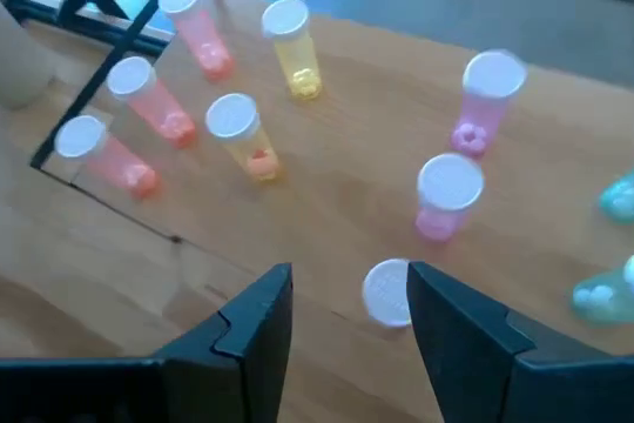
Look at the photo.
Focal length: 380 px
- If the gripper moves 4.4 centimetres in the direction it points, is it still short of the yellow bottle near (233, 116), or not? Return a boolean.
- True
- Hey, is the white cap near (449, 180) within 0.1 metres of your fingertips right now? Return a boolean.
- True
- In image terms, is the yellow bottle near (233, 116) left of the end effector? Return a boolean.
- True
